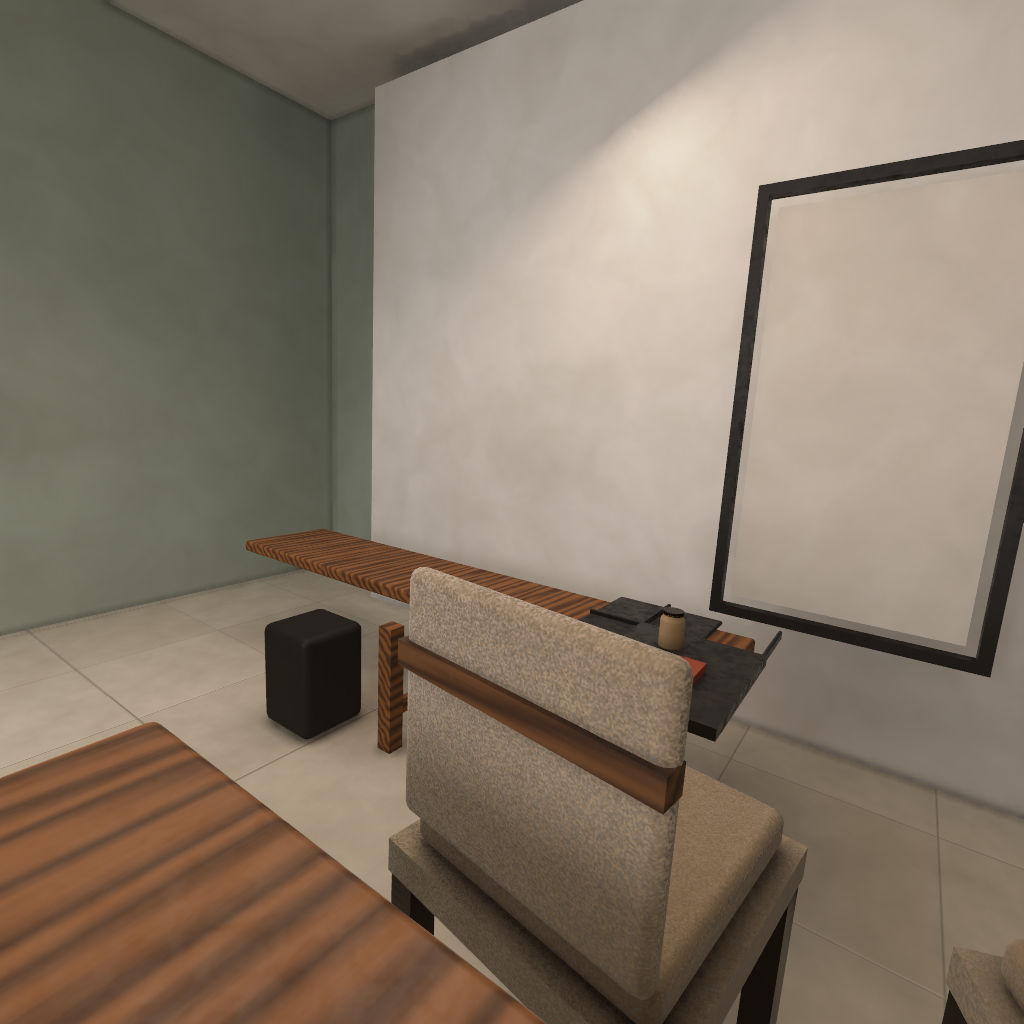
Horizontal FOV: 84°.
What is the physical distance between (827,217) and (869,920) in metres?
1.926

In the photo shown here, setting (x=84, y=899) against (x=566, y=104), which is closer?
(x=84, y=899)

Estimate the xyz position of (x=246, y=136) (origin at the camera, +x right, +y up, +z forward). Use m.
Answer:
(-1.548, 2.189, 3.294)

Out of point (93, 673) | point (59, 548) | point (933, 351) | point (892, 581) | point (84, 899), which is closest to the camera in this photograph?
point (84, 899)

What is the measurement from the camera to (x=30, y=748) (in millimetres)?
1875

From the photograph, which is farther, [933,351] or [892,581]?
[892,581]

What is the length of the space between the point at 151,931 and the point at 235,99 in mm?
4071

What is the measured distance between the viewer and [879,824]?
172.5 centimetres

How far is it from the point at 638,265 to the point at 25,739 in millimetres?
2830

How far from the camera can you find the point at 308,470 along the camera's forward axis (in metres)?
3.952

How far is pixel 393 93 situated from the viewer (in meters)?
2.956

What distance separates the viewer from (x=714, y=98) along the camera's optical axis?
2067 millimetres

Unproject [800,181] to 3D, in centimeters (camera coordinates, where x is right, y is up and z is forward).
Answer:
(88.5, 101.3, 173.3)

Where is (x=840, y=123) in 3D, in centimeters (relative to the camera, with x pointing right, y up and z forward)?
(107.9, 127.6, 185.6)

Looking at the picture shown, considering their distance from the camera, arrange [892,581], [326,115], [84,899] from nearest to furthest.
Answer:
[84,899] → [892,581] → [326,115]

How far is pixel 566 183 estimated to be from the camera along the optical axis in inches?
96.25

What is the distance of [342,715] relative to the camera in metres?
2.090

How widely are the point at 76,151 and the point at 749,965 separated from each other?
3.843m

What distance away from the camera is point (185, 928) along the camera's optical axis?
43.2 cm

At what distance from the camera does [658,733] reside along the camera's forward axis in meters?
0.562

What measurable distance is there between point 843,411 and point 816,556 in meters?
0.466

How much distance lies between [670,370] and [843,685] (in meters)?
1.340

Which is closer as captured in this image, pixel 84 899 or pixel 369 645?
pixel 84 899
